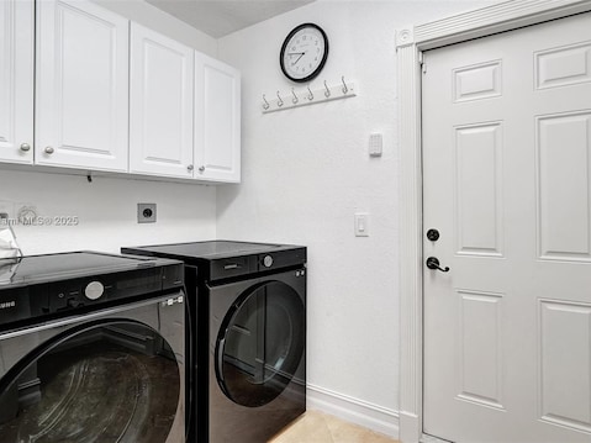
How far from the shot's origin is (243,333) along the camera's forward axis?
176 cm

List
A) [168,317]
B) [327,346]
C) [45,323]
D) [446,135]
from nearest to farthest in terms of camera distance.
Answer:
[45,323] < [168,317] < [446,135] < [327,346]

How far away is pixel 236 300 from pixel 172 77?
118 centimetres

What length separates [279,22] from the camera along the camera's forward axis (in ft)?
7.61

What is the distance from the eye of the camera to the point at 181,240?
2457 mm

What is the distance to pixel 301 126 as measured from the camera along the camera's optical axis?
2228mm

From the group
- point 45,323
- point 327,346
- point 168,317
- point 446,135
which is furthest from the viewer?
point 327,346

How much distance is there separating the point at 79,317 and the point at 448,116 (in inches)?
67.9

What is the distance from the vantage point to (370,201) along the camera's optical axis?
1.97 metres

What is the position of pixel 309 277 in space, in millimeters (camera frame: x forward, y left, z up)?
(2210, -83, -325)

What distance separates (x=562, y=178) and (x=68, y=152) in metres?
2.06

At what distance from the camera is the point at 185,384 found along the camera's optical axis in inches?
61.2

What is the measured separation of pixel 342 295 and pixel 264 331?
0.48 meters

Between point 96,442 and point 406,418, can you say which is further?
point 406,418

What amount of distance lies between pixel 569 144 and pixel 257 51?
1.82 metres

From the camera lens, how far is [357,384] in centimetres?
204

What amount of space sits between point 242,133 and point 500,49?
154 centimetres

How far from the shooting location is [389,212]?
75.1 inches

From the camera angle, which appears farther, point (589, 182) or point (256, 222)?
point (256, 222)

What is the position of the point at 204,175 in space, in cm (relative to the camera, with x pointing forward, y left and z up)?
(216, 51, 26)

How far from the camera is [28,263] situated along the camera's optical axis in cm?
156

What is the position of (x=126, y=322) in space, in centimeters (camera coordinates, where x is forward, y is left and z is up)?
(134, 58, -35)

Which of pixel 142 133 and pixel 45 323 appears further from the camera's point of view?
pixel 142 133
